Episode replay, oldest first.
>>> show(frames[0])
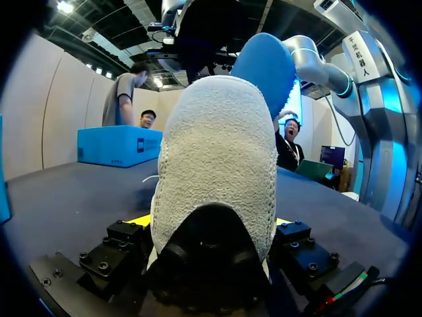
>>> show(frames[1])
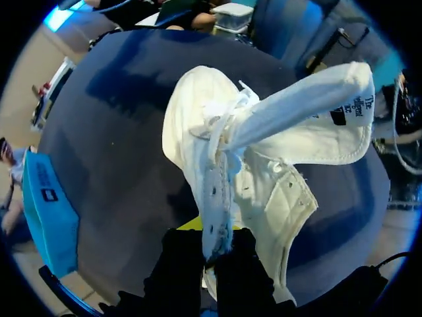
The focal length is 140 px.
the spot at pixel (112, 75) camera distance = 11.3 inches.
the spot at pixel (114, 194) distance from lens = 9.4 inches.
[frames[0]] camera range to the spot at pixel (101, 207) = 5.9 inches.
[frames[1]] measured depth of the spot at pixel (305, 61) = 18.0 inches.
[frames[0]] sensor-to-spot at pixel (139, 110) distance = 89.2 inches.
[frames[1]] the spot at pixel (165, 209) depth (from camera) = 9.1 inches.
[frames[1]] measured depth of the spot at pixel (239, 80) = 10.0 inches.
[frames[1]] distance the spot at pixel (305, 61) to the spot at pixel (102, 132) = 35.6 inches.
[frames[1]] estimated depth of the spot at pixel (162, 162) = 9.5 inches.
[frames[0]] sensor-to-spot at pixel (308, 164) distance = 32.0 inches.
